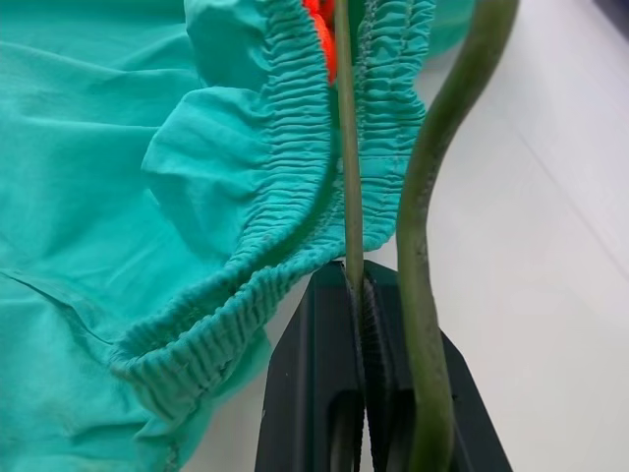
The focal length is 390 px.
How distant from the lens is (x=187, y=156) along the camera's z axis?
0.115 meters

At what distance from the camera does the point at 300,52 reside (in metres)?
0.112

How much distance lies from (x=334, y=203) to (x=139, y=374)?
6.4cm

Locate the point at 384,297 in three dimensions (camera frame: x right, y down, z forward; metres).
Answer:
(0.013, 0.011, 0.072)

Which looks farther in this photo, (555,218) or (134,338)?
(555,218)

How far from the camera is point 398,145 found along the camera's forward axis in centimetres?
10.8

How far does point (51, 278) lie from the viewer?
122 mm

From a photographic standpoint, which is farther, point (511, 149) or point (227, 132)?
point (511, 149)

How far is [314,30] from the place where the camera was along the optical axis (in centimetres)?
11.0

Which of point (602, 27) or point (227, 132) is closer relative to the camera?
point (227, 132)

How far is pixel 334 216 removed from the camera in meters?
0.107

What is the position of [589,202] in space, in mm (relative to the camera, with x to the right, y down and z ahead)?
(194, -24, 269)

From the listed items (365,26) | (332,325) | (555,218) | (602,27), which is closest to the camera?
(332,325)

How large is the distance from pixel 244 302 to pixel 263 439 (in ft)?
0.104

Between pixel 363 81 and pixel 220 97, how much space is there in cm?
4.3

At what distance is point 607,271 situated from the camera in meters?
0.247

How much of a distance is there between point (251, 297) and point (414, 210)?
4.3cm

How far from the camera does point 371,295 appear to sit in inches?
2.92

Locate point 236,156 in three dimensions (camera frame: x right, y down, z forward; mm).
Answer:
(-22, -24, 115)

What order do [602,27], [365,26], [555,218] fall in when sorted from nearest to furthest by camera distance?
[365,26] → [555,218] → [602,27]

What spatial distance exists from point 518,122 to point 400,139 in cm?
22.1

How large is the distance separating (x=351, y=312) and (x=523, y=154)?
0.824 feet

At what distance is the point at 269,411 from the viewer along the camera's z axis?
6.1cm
